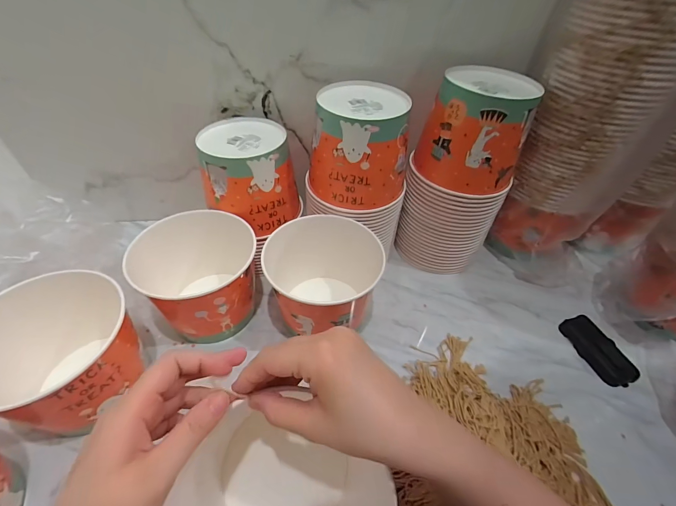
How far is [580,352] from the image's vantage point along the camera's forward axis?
1.626ft

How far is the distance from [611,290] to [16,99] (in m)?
0.999

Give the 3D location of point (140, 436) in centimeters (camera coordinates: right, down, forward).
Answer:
(-12.6, 11.7, 20.6)

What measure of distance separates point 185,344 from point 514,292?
55.6 centimetres

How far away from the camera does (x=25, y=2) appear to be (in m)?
0.426

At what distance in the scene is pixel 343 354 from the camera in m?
0.209

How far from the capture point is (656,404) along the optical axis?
0.438m

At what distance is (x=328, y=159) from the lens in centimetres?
45.2

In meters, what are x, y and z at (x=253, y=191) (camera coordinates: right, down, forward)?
(-0.123, -0.088, 0.467)

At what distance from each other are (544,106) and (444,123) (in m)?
0.157

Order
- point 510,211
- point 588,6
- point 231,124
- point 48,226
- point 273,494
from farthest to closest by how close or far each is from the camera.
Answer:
point 510,211 → point 231,124 → point 48,226 → point 588,6 → point 273,494

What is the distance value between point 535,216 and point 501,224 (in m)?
0.067

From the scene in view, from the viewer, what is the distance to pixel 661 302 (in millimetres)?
466

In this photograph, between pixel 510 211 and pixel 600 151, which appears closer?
pixel 600 151

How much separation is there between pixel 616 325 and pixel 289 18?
27.11 inches

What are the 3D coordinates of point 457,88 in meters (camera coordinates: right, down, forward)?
(0.156, -0.214, 0.422)

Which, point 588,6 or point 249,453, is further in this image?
point 588,6

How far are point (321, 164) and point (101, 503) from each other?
0.405 metres

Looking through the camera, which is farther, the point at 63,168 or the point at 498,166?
the point at 63,168

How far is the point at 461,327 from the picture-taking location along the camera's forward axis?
0.515m

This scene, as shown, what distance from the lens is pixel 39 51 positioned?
0.466m

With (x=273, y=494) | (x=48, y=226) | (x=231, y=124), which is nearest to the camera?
(x=273, y=494)

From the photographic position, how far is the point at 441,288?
577 millimetres
